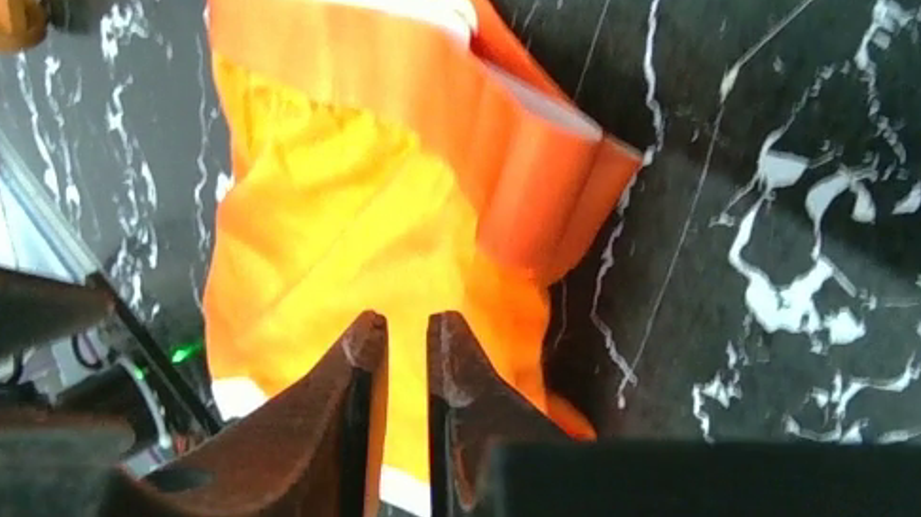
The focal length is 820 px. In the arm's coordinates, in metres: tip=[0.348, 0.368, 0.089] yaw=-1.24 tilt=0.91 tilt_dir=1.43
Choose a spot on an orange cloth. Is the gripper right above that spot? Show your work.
Orange cloth: pixel (431, 178)
Where the gripper would land: (572, 242)
Offset right in the image: about -0.051 m
Offset up in the image: about -0.005 m (measured in the arm's xy plane; from this camera angle, the point appears above the landing spot)
Image right, in the arm's axes = (cos(yaw), sin(yaw)) = (cos(-1.24), sin(-1.24)) = (0.325, -0.946)
Image up, in the arm's axes = (-sin(yaw), cos(yaw)) = (0.946, 0.325)
Move = offset right * image right + offset up * image up = -0.051 * (0.325, -0.946) + (-0.005) * (0.946, 0.325) = (-0.021, 0.047) m
Goal = tip + move = (0.348, 0.368) + (-0.021, 0.047) = (0.327, 0.415) m
Distance to move = sqrt((-0.021)^2 + 0.047^2) = 0.051 m
Lined up (within 0.02 m)? 0.051 >= 0.02, so no
